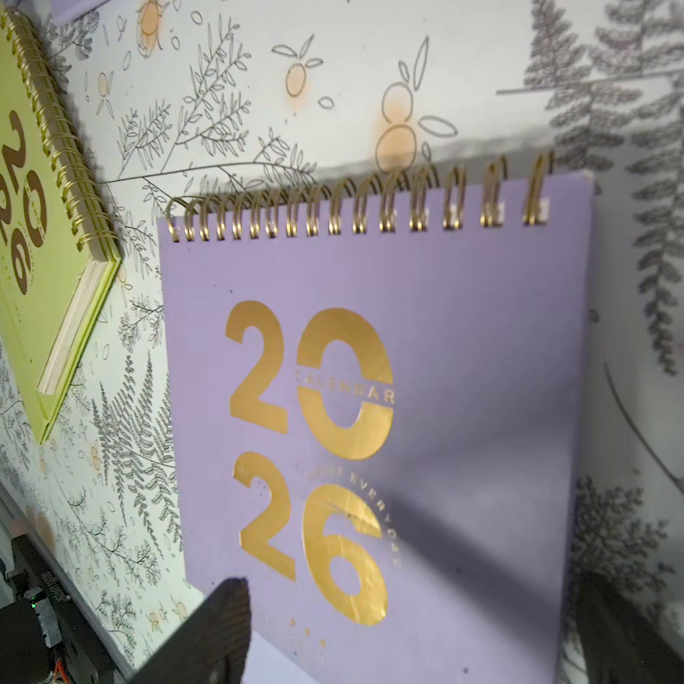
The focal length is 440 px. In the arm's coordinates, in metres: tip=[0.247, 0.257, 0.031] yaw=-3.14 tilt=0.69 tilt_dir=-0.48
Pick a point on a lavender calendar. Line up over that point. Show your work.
Lavender calendar: pixel (383, 428)
Spot straight below the gripper: (443, 568)
Offset right in the picture ≈ -0.017 m
Offset up in the picture ≈ 0.029 m
Picture right, in the arm's axes = (cos(yaw), sin(yaw)) = (cos(-3.14), sin(-3.14)) = (-1.000, -0.002)
Picture up, in the arm's axes = (-sin(yaw), cos(yaw)) = (0.002, -1.000)
Move = offset right × picture right + offset up × picture up = -0.017 × (-1.000, -0.002) + 0.029 × (0.002, -1.000) = (0.017, -0.029) m
New position = tip + move = (0.247, 0.257) + (0.017, -0.029) = (0.264, 0.228) m
Length of the move = √(0.017² + (-0.029)²) = 0.034 m
Lined up already (within 0.02 m)? 0.034 ≥ 0.02, so no
